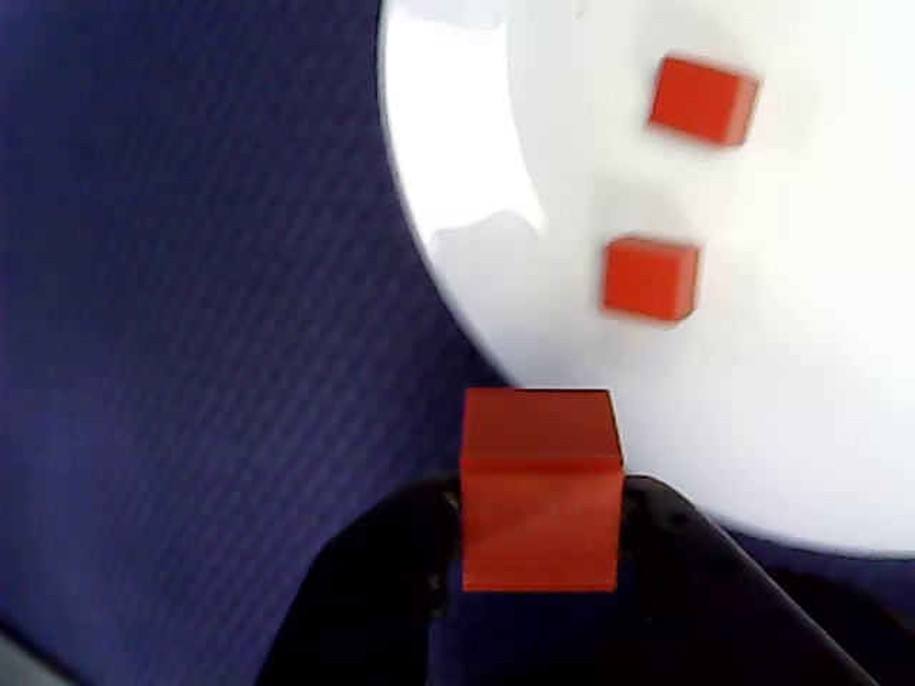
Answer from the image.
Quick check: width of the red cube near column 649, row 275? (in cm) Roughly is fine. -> I'd put it at 3 centimeters.
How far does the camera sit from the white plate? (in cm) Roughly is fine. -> The white plate sits about 22 centimeters away.
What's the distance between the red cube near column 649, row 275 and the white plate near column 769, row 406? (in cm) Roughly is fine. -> Best guess: 5 centimeters.
